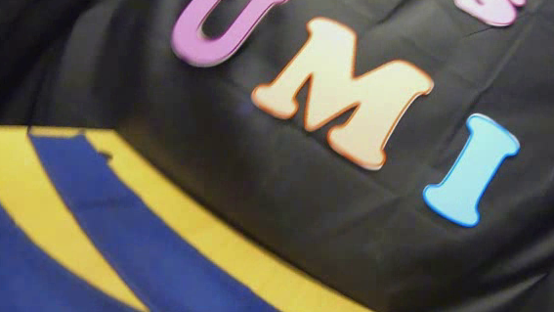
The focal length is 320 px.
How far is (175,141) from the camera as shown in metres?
0.814

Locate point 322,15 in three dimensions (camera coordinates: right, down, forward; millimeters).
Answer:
(88, -405, 713)

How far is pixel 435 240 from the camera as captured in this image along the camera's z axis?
0.659 metres

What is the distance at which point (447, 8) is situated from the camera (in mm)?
671

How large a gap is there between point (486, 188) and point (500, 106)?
25.2 centimetres

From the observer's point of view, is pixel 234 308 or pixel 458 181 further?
pixel 458 181

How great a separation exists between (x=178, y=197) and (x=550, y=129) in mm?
1035

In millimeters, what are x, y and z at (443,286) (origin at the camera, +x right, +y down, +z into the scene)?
(427, 392, 673)

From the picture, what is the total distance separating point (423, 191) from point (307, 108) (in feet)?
1.169

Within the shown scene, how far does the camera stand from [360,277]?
0.715 meters

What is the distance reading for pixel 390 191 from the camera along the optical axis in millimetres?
687

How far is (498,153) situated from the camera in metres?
0.637

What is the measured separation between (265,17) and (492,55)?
60.1cm

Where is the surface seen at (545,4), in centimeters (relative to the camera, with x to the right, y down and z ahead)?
(76.0, -60.3, 59.8)

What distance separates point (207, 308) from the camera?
0.432 meters

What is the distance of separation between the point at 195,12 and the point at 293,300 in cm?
84.9

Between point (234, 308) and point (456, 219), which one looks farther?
point (456, 219)

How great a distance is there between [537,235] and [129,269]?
3.222 ft

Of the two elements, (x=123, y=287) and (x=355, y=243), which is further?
(x=355, y=243)

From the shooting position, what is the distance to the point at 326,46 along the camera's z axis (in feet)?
2.364

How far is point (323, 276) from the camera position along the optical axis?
0.741 m
